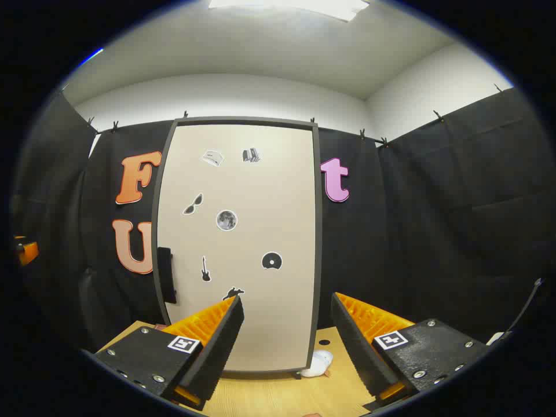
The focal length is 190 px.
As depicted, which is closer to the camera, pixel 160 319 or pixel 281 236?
pixel 281 236

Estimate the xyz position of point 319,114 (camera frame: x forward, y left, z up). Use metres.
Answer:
(1.427, -0.360, 0.951)

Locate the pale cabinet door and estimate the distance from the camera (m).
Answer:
(239, 243), 0.391 m

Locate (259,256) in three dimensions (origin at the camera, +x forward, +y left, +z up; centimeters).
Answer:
(39.3, 4.2, -12.0)

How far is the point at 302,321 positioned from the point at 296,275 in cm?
14.9

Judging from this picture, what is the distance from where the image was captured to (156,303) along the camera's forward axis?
2.345ft

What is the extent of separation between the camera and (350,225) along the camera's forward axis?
38.97 inches

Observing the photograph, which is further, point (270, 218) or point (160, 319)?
point (160, 319)

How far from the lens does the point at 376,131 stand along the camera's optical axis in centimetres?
156.8

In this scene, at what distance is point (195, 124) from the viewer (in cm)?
41.6

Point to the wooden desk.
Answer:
(270, 394)

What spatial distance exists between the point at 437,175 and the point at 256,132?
998 millimetres

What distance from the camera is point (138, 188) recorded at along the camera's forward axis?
766mm

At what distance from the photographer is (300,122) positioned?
0.464 meters

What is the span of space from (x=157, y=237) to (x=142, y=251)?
1.873 feet

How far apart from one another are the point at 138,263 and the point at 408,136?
1842mm

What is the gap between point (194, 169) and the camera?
1.307 ft

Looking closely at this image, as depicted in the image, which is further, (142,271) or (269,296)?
(142,271)

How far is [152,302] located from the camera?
2.337 feet
